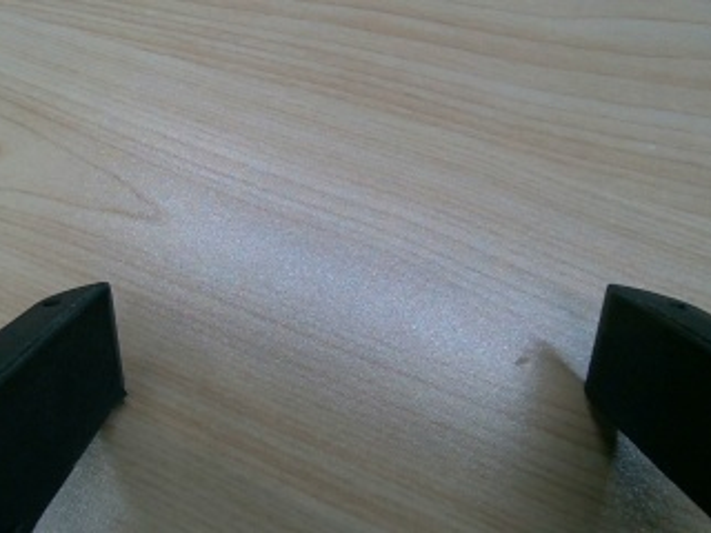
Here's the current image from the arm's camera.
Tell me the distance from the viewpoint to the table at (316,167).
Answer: 12.2 centimetres
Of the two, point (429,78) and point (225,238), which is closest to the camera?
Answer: Point (225,238)
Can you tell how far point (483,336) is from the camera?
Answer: 10.6 centimetres
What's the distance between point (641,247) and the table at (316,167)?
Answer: 7.9 centimetres
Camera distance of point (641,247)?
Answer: 12.0 centimetres
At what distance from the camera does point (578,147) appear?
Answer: 13.1 centimetres
